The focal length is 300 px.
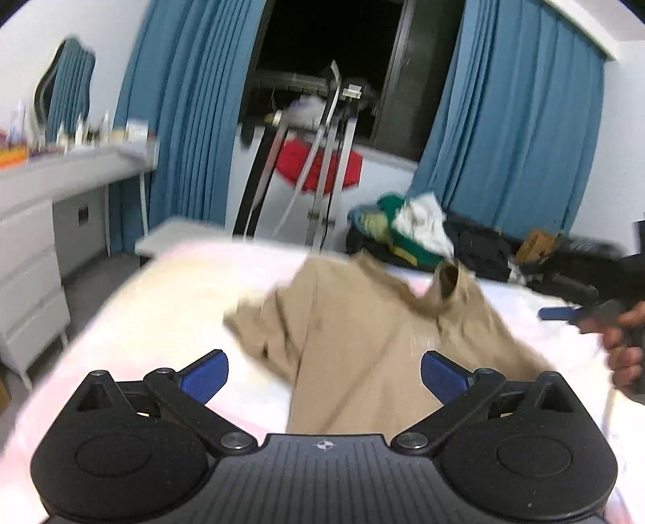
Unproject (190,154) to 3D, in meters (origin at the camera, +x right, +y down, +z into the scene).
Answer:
(-0.979, -0.904, 1.897)

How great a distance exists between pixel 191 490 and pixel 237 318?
315 mm

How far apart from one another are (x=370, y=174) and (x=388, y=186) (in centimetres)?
13.5

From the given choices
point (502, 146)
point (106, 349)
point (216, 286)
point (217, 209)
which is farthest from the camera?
point (217, 209)

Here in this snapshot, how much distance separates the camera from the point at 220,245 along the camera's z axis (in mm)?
524

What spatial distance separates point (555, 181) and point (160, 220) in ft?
9.748

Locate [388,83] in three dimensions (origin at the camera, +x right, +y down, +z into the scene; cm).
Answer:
(44.4, -134.9, 172.1)

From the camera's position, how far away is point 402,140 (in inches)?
74.05

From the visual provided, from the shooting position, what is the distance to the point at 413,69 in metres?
1.653

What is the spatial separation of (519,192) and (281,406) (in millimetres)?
2087

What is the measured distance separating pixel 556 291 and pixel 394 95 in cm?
160.6

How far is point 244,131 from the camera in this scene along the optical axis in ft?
5.890

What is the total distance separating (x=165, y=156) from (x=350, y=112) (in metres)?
1.511

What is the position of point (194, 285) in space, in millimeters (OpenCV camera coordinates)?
(-187, 11, 402)

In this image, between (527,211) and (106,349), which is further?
(527,211)

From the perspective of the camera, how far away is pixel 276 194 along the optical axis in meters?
1.687

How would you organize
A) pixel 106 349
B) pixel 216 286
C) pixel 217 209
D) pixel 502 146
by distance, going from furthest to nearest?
pixel 217 209, pixel 502 146, pixel 216 286, pixel 106 349

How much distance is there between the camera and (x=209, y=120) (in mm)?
1769

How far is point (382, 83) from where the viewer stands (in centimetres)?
176.1

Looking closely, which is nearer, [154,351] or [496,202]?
[154,351]

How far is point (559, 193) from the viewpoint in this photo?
5.332ft

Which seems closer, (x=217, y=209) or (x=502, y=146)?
(x=502, y=146)

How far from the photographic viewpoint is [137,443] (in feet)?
0.167
